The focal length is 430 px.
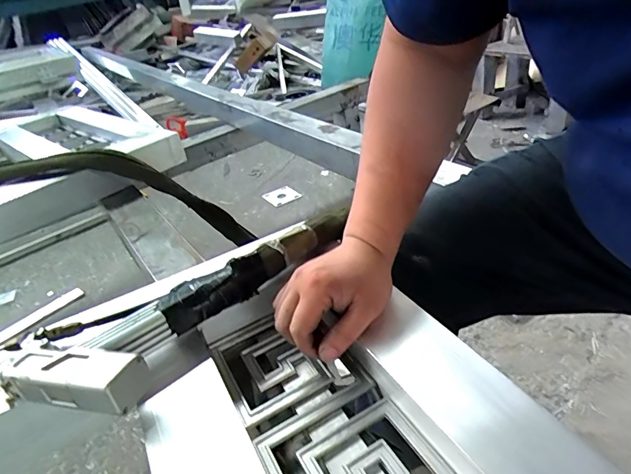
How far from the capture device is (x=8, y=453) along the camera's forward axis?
1.295ft

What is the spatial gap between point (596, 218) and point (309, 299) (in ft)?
0.79

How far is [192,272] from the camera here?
518mm

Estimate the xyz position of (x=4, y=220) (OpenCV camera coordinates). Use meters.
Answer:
(-0.596, -0.031, 0.825)

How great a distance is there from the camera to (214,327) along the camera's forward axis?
0.44 m

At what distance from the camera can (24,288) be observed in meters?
1.48

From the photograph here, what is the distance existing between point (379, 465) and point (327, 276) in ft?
0.49

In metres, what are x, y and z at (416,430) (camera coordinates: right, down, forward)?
(0.080, 0.153, 0.341)

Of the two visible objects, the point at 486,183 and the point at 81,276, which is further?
the point at 81,276

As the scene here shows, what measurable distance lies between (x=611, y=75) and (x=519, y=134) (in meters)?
1.97

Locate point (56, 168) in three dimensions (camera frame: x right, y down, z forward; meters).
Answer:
(-0.515, -0.136, 0.854)

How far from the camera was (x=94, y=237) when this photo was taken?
1.77 metres

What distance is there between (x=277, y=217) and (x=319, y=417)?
4.546ft

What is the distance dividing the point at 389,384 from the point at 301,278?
12.1 cm

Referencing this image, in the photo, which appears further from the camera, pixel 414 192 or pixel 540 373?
pixel 540 373

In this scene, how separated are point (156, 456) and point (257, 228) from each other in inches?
55.20

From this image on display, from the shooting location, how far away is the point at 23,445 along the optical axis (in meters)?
0.40

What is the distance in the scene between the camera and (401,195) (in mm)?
417

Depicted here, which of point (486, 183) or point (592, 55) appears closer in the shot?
point (592, 55)

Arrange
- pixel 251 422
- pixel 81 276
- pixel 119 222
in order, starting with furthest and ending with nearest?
1. pixel 81 276
2. pixel 119 222
3. pixel 251 422

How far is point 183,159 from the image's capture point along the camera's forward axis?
1.09 meters

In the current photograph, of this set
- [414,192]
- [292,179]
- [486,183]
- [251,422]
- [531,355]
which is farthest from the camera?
[292,179]

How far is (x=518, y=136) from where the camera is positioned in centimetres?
199.6
